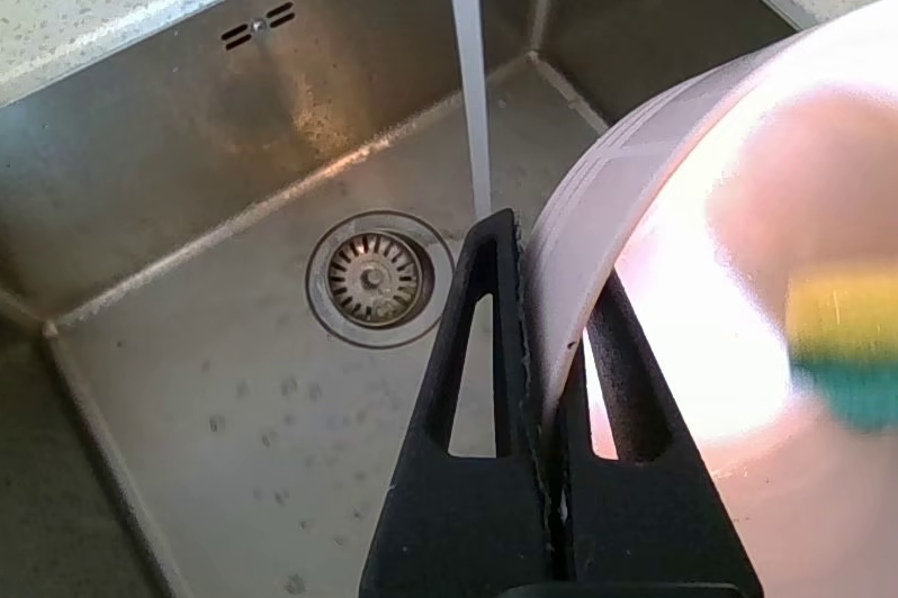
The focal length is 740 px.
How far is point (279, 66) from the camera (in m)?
0.494
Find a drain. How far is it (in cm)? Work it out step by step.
Location: (378, 268)
Edges: (362, 346), (391, 212)
Apparent span = sqrt((391 - 362)^2 + (346 - 212)^2) = 137 px
Physical span: about 11.3 cm
Distance = focal length * physical span / apparent span = 740 * 11.3 / 137 = 61.0 cm
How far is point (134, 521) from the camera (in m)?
0.496
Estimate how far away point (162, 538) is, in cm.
49.4
